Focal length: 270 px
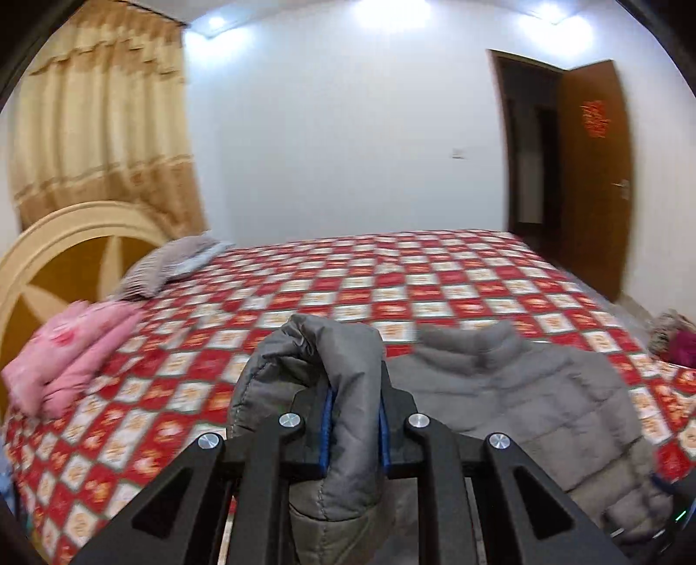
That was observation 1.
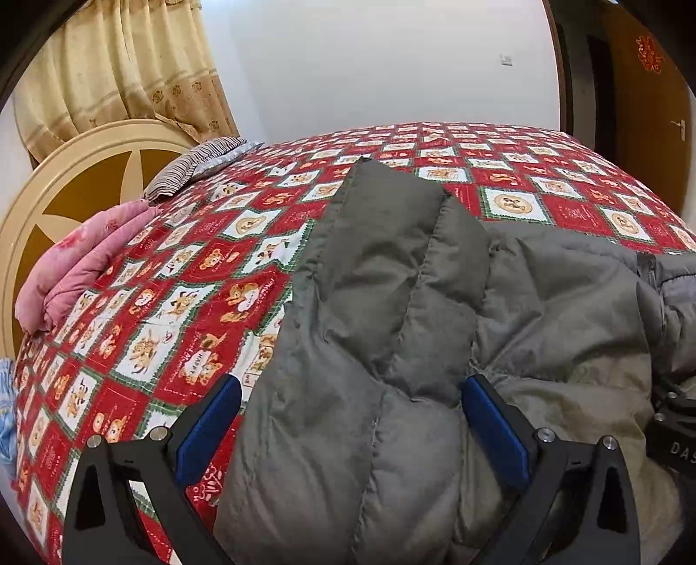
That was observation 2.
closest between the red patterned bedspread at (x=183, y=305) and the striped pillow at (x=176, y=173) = The red patterned bedspread.
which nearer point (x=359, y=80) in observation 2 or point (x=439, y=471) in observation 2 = Point (x=439, y=471) in observation 2.
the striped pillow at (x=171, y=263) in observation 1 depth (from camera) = 1.10 m.
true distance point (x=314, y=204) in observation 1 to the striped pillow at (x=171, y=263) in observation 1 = 1.36 m.
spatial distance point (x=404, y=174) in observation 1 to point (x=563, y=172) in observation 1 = 1.74 m.
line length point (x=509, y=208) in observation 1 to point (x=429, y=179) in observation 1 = 0.78 m.
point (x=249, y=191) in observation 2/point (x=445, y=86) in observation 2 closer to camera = Point (x=249, y=191) in observation 2.
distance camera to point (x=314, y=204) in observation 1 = 2.15 m.
